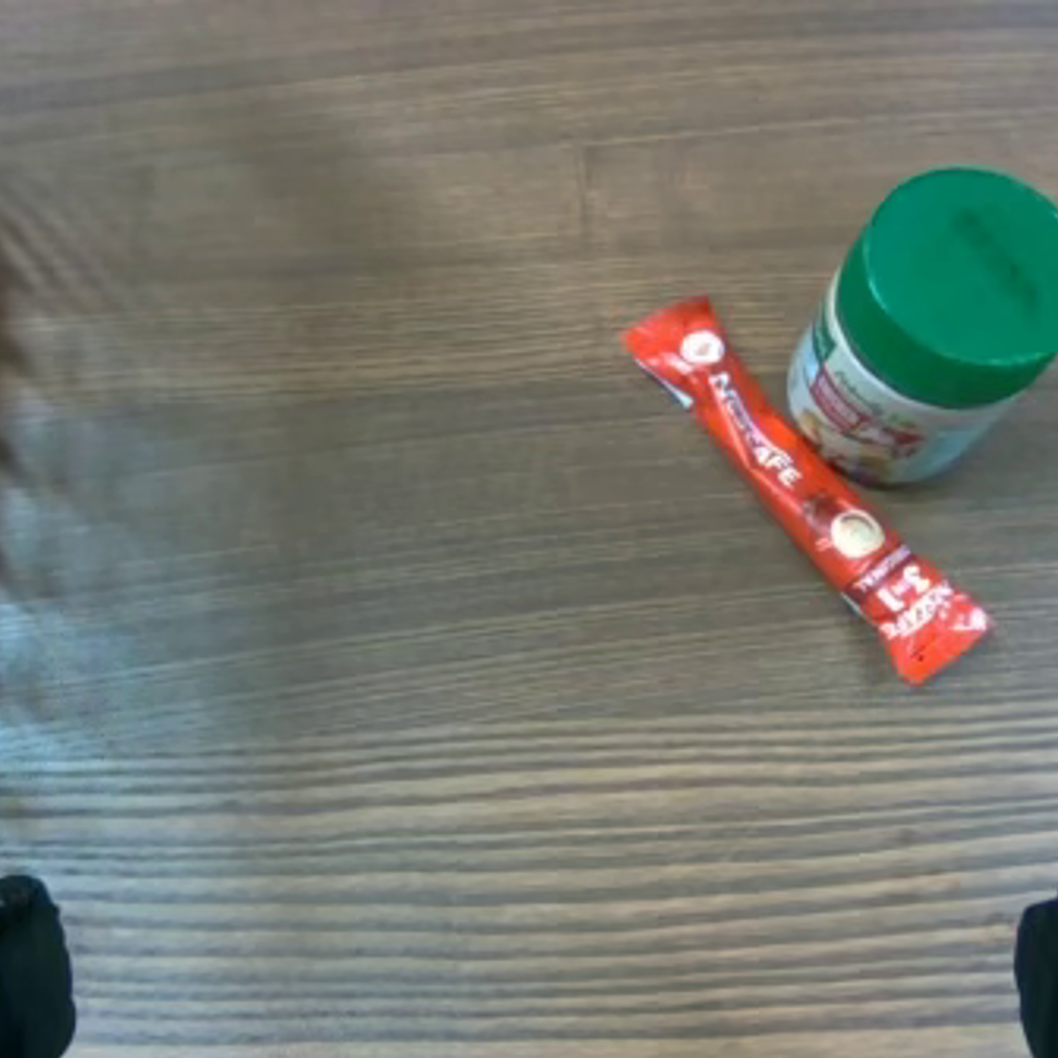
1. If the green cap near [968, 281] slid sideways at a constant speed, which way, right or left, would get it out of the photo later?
left
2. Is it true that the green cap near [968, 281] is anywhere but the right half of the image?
no
